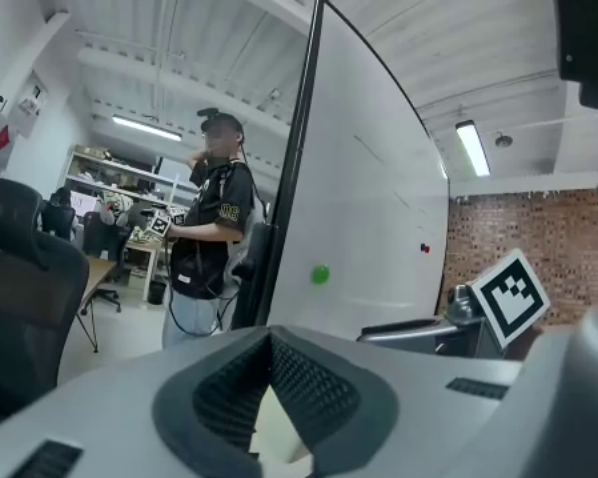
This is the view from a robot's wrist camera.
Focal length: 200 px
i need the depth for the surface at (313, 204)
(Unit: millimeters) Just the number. 306
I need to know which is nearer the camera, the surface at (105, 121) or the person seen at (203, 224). person seen at (203, 224)
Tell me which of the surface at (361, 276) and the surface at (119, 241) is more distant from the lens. surface at (119, 241)
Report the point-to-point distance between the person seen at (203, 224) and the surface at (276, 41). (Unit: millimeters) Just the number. 2022
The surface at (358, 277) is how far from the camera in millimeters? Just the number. 410
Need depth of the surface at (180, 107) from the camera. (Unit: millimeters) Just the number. 2569
